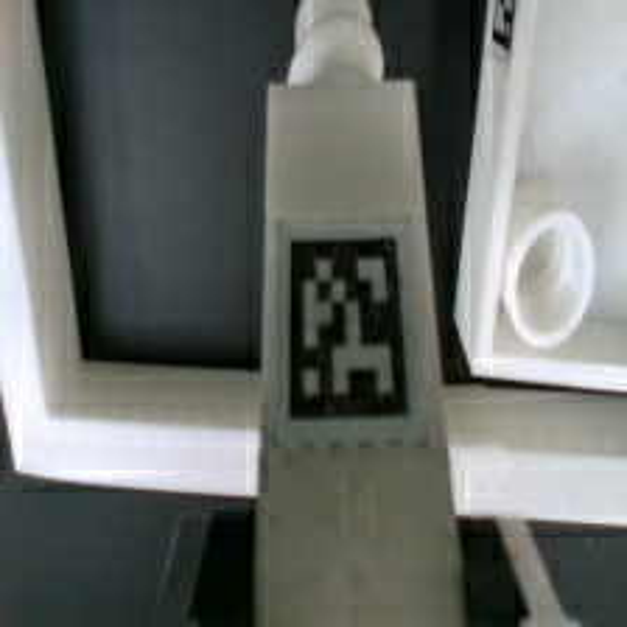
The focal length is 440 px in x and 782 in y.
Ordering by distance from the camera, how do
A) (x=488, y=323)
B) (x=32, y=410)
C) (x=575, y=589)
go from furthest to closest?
1. (x=575, y=589)
2. (x=32, y=410)
3. (x=488, y=323)

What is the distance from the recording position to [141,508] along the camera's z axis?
0.797 ft

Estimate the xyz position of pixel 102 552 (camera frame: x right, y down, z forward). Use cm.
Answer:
(-12.2, 7.8, 25.2)

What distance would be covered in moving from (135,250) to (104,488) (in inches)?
3.28

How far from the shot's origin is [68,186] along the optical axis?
0.662 feet

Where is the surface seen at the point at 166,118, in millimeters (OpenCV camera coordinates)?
(-66, -46, 193)

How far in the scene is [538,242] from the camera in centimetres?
19.5

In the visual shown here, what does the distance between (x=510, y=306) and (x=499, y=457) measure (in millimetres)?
42

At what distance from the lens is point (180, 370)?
8.53 inches

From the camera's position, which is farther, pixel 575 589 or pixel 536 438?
pixel 575 589

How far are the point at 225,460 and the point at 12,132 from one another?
112 millimetres

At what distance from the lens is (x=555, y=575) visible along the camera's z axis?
0.24m

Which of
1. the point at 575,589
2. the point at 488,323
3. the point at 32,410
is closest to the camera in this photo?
the point at 488,323

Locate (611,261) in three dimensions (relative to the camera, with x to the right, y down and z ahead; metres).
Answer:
(0.131, -0.012, 0.198)

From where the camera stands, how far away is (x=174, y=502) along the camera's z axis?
24.1cm

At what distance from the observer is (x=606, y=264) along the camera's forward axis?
198mm

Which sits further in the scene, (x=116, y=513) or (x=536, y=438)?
(x=116, y=513)

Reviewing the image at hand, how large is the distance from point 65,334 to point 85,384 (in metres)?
0.02

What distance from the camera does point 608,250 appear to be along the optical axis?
7.75 inches

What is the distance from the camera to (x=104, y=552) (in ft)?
0.82

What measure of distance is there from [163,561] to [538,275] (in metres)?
0.21

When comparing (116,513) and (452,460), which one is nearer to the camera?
(452,460)
